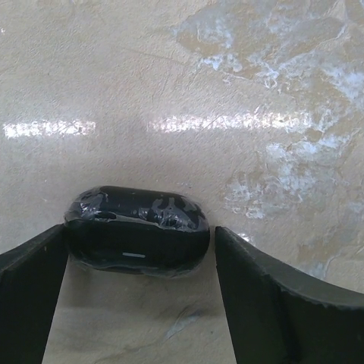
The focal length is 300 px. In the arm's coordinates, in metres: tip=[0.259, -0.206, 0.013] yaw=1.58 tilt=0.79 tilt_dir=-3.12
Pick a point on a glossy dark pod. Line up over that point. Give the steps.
Glossy dark pod: at (136, 239)
Where the gripper would land: (140, 233)
Offset right in the picture ≈ -0.001 m
Offset up in the picture ≈ 0.002 m
Picture right, in the arm's axes = (cos(yaw), sin(yaw)) = (cos(1.58), sin(1.58)) = (-0.009, 1.000)
Picture up, in the arm's axes = (-sin(yaw), cos(yaw)) = (-1.000, -0.009)
Move = offset right * picture right + offset up * picture up = -0.001 * (-0.009, 1.000) + 0.002 * (-1.000, -0.009) = (-0.002, -0.001) m
New position = tip + move = (0.259, -0.206) + (-0.002, -0.001) = (0.257, -0.207) m
Length of the move = sqrt((-0.002)^2 + (-0.001)^2) = 0.002 m
Already lined up (within 0.02 m)? 0.002 < 0.02, so yes
